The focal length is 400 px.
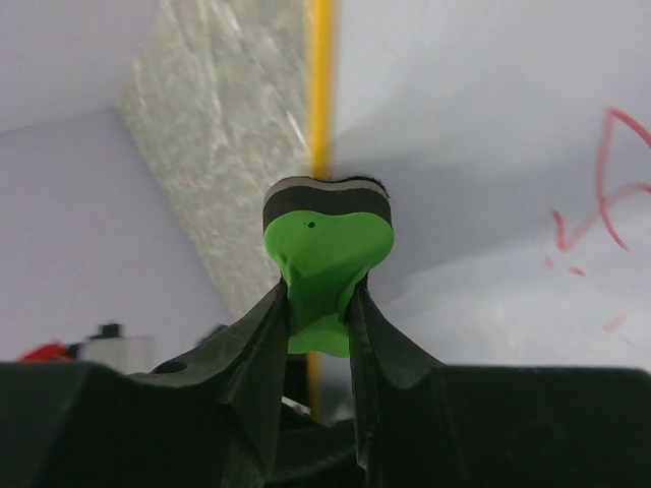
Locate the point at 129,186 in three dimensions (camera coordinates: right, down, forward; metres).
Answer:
(-0.376, -0.102, 0.731)

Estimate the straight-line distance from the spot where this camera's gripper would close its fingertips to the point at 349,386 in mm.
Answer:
98

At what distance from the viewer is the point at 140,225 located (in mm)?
738

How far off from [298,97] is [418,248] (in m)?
0.249

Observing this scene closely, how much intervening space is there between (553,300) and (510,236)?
0.123ft

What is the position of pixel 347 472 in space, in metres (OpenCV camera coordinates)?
(0.006, 0.109, 0.187)

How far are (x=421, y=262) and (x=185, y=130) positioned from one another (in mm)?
482

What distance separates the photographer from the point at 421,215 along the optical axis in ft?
0.431

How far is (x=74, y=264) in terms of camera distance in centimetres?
67.7

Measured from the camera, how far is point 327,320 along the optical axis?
138 millimetres

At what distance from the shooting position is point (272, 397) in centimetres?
10.2

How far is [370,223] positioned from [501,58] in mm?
52

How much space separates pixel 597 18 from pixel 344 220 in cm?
7.5

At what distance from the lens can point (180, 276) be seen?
776mm

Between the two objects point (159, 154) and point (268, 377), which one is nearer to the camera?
point (268, 377)

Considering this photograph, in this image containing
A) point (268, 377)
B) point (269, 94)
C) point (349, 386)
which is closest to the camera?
point (268, 377)

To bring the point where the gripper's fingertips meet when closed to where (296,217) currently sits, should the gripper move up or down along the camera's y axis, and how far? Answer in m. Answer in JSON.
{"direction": "up", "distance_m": 0.025}

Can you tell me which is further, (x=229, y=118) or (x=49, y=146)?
(x=49, y=146)

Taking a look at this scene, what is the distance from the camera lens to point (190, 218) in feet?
2.307

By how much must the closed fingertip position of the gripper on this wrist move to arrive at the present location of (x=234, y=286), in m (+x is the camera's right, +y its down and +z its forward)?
(-0.172, 0.061, 0.563)

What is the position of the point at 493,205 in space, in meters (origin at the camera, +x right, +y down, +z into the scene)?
(0.051, -0.011, 0.126)

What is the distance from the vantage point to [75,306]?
67.6 cm

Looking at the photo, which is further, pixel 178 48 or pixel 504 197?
pixel 178 48

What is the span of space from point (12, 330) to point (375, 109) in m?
0.756

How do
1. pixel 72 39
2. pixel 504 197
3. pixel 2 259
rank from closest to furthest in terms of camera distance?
1. pixel 504 197
2. pixel 72 39
3. pixel 2 259

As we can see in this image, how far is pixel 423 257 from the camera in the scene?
0.144 meters

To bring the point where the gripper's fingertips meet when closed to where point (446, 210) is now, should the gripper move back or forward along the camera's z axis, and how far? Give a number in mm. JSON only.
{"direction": "back", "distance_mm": 20}
